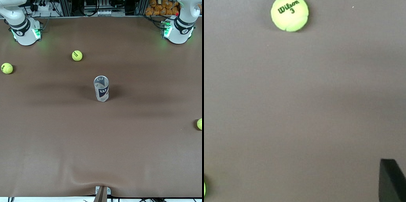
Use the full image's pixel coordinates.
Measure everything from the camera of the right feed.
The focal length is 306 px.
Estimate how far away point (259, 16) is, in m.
0.603
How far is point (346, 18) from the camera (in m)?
0.602
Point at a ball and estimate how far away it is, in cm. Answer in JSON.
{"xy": [290, 14], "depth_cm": 54.1}
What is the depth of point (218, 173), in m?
0.654
